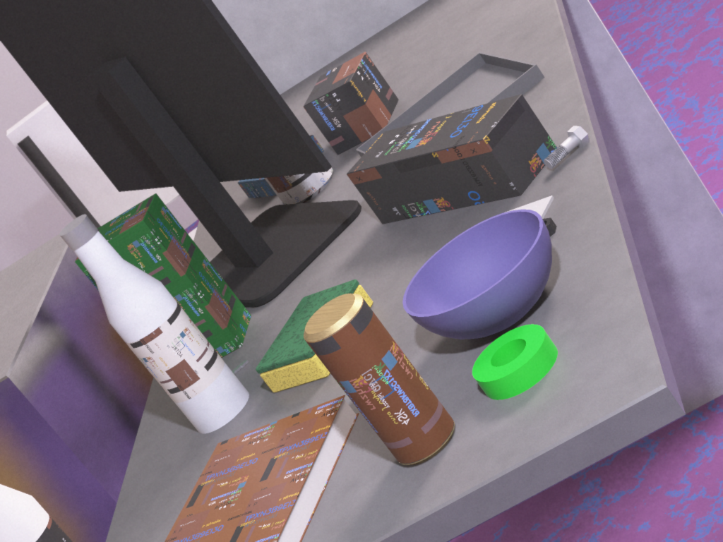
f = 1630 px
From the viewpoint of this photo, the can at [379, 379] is 1.20 m away.
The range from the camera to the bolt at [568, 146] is 1.54 m.
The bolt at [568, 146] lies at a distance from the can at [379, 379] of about 0.43 m.
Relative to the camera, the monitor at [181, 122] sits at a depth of 1.73 m.
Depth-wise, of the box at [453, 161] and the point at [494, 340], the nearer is the point at [494, 340].
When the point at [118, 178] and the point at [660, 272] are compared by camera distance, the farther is the point at [660, 272].
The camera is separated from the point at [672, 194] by 2.44 m.
